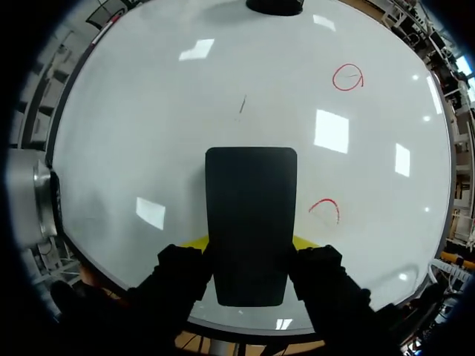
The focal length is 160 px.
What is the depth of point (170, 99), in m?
0.12
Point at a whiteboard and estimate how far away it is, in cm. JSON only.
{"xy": [171, 111], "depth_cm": 12.0}
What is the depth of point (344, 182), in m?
0.11
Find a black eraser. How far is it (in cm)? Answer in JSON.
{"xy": [251, 215], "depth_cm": 8.3}
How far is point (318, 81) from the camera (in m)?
0.11
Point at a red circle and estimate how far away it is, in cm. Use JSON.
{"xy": [348, 76], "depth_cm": 11.3}
